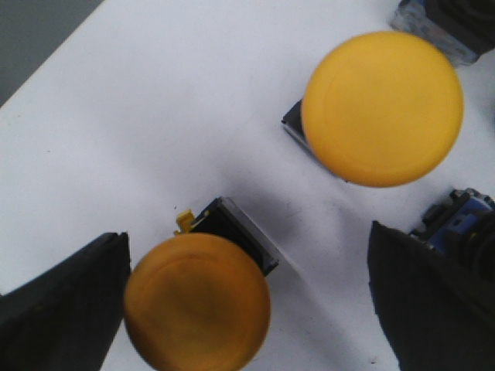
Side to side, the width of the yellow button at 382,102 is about 0.04 m.
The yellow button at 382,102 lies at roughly 0.09 m from the camera.
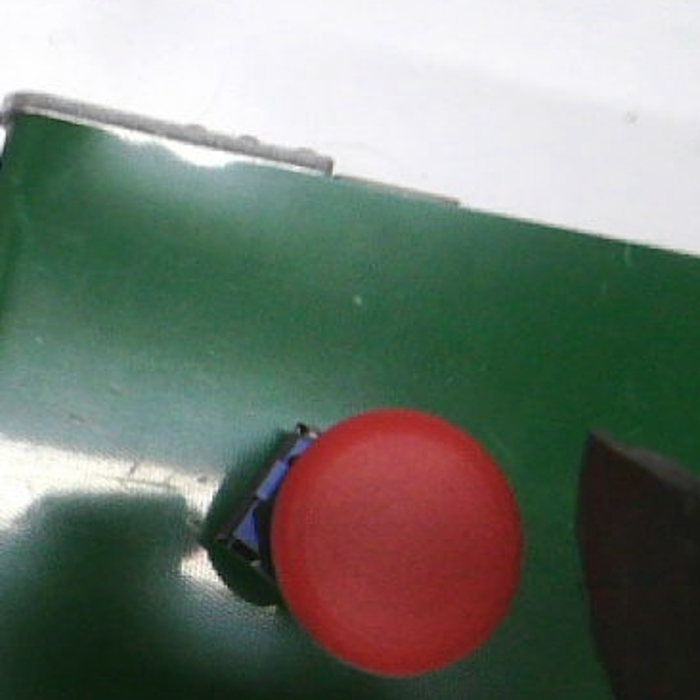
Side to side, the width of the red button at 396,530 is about 0.04 m.
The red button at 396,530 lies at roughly 0.14 m from the camera.
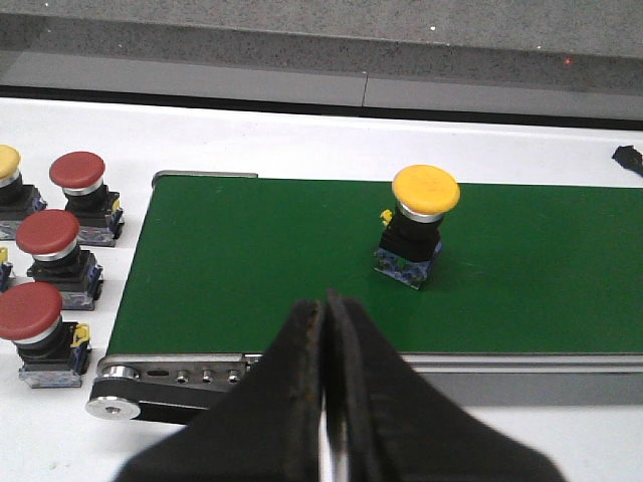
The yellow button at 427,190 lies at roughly 0.27 m from the camera.
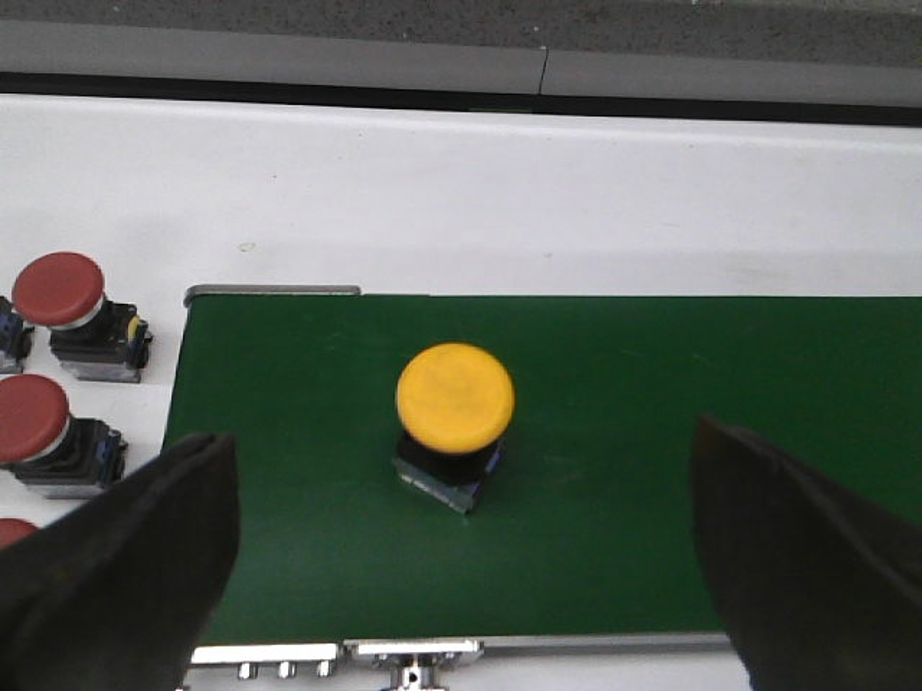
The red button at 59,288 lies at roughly 0.31 m from the camera.
